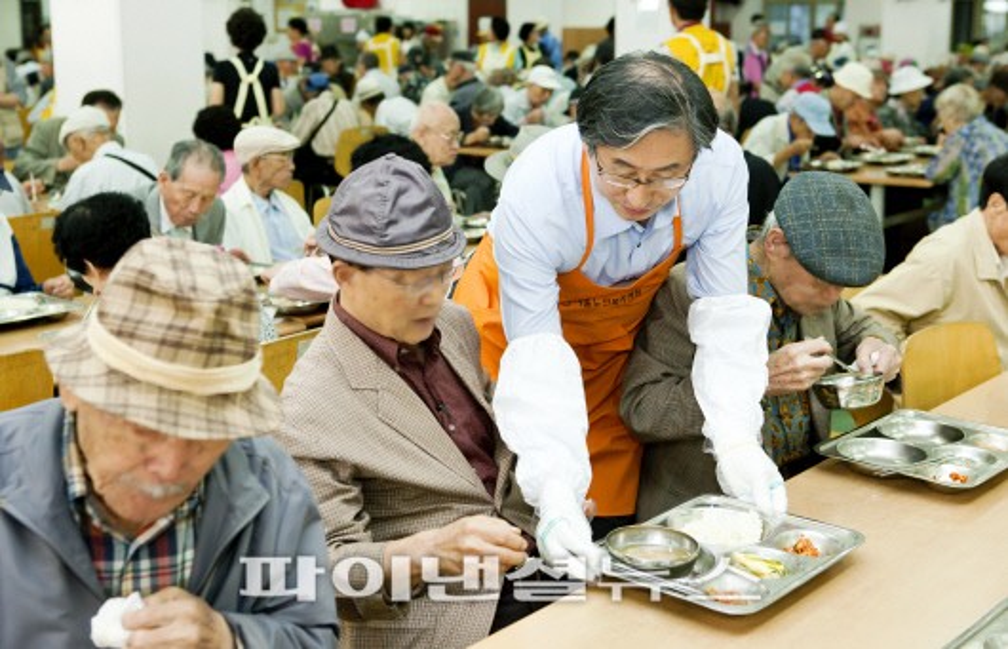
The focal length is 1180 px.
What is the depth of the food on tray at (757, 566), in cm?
205.9
